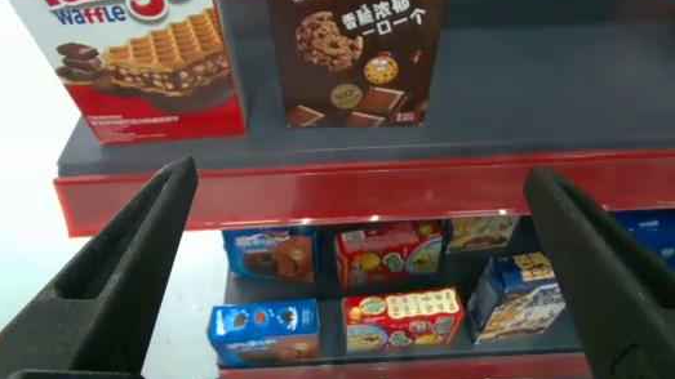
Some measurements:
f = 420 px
The depth of the brown cookie box located at (356,9) relative to the red box located at (405,319), from the camera's perspective: closer.
The vertical direction in the picture that takes the red box located at (405,319) to the brown cookie box located at (356,9) is up.
